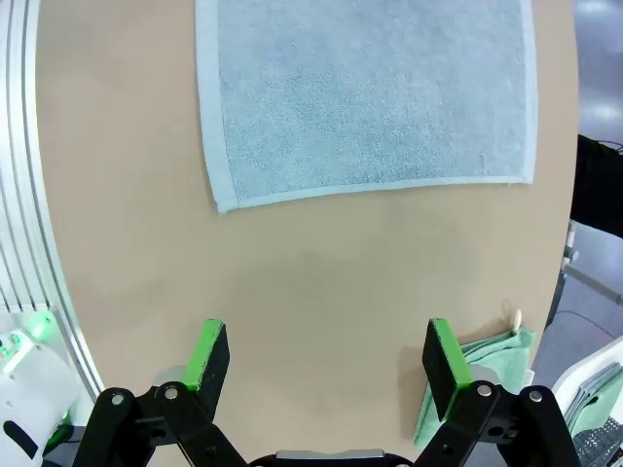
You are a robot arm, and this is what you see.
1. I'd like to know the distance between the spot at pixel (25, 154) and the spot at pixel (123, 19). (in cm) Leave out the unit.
26.6
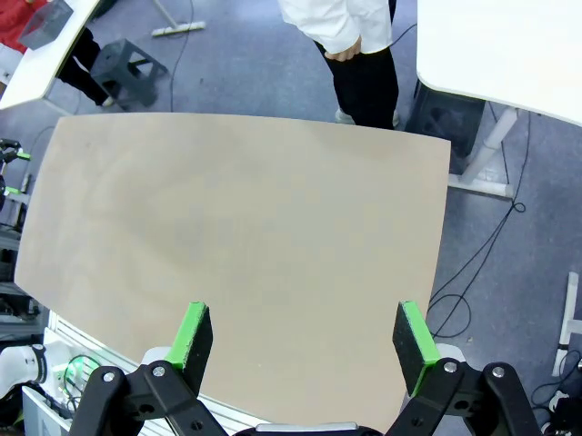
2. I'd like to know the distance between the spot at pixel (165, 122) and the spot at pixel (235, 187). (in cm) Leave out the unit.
28.6
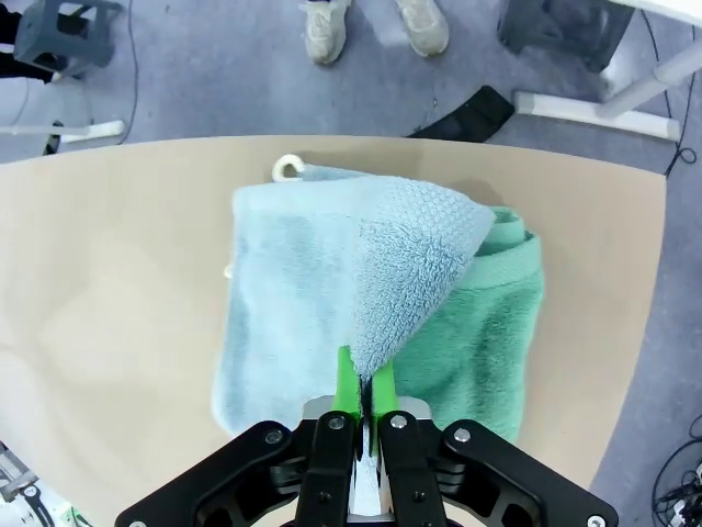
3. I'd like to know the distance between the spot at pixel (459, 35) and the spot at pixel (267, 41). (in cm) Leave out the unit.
62.2
